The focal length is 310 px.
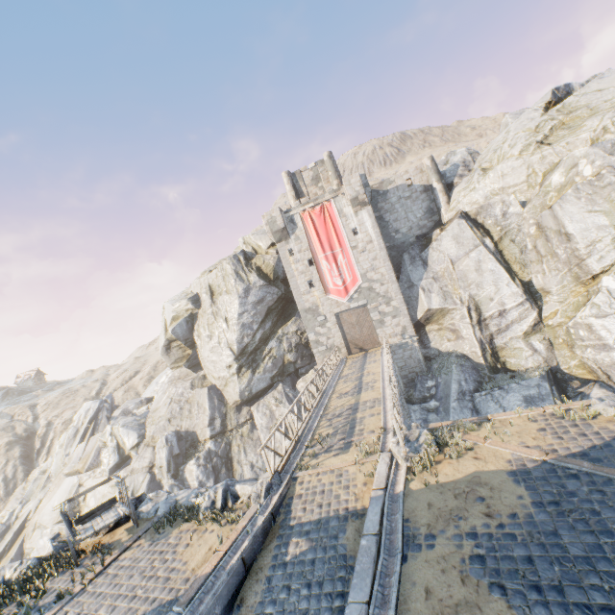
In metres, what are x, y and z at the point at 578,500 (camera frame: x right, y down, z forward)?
(5.01, 3.57, 5.69)

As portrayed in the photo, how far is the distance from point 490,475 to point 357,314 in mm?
20484

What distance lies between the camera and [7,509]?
32844 mm

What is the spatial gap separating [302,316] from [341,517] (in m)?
21.0

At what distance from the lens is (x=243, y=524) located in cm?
812

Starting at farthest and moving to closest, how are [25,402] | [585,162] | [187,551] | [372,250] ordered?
[25,402] > [372,250] > [585,162] > [187,551]

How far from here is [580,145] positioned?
783 inches

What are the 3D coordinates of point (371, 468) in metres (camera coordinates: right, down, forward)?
(1.87, 4.72, 9.02)

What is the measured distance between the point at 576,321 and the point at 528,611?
740 inches

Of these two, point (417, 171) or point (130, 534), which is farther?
point (417, 171)

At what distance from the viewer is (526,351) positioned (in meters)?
20.7

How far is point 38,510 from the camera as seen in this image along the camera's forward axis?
30094mm

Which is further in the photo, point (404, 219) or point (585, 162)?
point (404, 219)

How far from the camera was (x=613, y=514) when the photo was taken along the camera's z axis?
520 cm

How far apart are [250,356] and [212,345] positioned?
4.49m

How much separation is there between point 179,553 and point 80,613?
7.28 feet

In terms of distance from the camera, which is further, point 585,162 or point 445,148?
point 445,148

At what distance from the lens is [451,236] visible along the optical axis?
2562 cm

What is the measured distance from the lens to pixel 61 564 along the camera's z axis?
30.3 feet

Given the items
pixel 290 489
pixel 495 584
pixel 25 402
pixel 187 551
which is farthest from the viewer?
pixel 25 402

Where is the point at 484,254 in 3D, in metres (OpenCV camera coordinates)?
(13.46, -4.05, 23.34)

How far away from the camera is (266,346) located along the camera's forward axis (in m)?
29.6

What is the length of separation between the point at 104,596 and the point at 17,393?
86.1 metres
